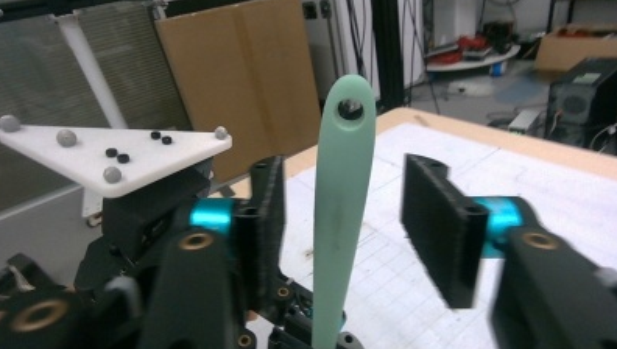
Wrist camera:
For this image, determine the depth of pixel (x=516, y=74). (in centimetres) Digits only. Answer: 259.6
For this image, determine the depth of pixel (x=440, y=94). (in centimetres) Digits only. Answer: 254.2
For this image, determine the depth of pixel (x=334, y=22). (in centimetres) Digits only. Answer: 200.7
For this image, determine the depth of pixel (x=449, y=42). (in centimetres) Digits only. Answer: 288.0
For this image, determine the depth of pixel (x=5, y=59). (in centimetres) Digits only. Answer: 181.4
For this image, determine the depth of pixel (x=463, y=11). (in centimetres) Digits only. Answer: 276.3
